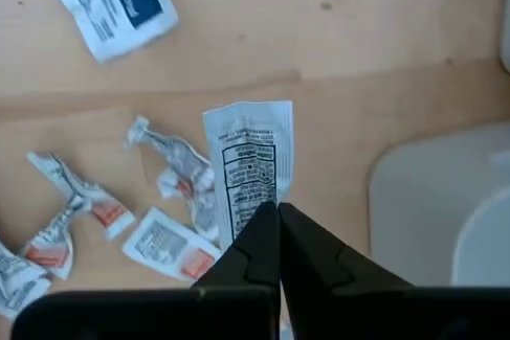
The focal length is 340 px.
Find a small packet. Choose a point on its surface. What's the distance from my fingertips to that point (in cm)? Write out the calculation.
Where the fingertips would meet: at (274, 214), depth ~ 11.0 cm
Small packet: at (163, 245), depth ~ 19.8 cm
Forward = object depth - fingertip depth = 19.8 - 11.0 = 8.8 cm
Right of the fingertips ~ -5.6 cm
Down from the fingertips ~ 3.4 cm
Distance = sqrt(forward**2 + right**2 + down**2) = sqrt(8.8**2 + (-5.6)**2 + 3.4**2) = 11.0 cm
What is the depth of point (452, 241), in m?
0.139
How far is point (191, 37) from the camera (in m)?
0.167
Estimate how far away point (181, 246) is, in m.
0.201
